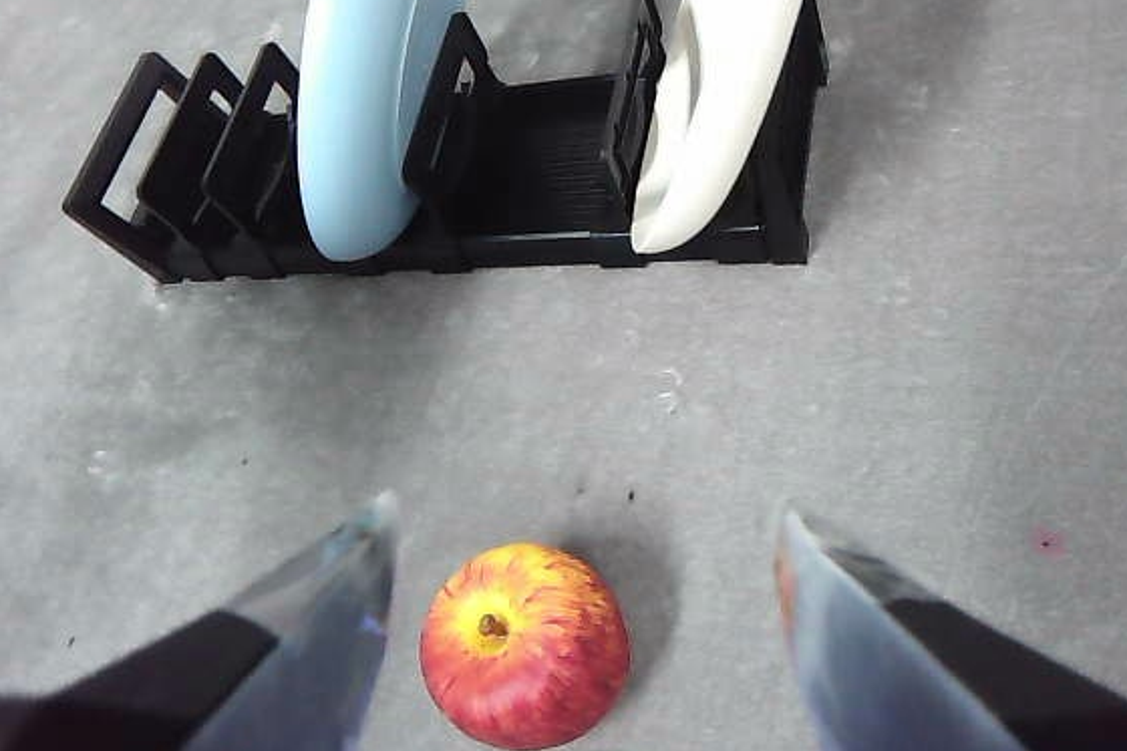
Would you say the apple is wider than 15 cm? Yes or no? No
Tell me the distance from the viewpoint to the apple. Give it in cm. 30.6
